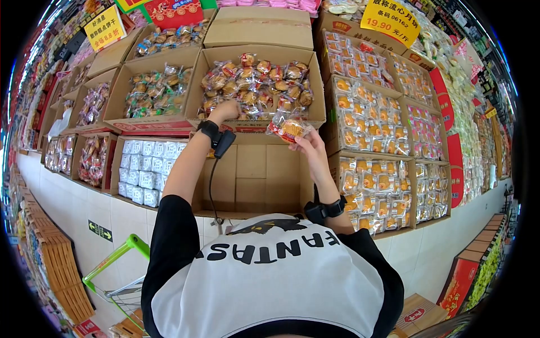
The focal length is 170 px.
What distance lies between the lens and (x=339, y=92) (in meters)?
0.537

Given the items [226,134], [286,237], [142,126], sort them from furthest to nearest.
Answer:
[142,126]
[226,134]
[286,237]

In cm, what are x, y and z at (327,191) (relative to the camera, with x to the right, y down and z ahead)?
(14.4, 6.8, 35.2)

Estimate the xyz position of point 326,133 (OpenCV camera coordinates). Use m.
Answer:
(0.243, -0.101, 0.610)

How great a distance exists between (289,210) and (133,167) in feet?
2.188

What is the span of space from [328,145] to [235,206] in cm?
41.2

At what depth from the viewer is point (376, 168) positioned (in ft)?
1.733

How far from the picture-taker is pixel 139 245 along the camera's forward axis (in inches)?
13.59

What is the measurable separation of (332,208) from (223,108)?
352mm

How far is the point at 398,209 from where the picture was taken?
0.458m

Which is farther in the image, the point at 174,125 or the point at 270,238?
the point at 174,125

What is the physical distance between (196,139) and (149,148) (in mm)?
403

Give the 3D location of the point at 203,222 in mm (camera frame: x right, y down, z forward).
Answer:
(-468, 492, 1268)

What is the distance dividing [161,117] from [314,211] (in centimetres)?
50.0

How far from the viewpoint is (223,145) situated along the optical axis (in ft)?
1.319

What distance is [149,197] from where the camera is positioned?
0.546 m

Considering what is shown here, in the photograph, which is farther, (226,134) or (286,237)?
(226,134)

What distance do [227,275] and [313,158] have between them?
262 millimetres

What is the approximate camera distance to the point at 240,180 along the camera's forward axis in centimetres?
65.1

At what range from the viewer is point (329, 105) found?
0.583 m

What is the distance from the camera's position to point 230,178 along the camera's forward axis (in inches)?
25.67

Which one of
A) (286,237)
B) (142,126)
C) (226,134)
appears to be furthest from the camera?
(142,126)
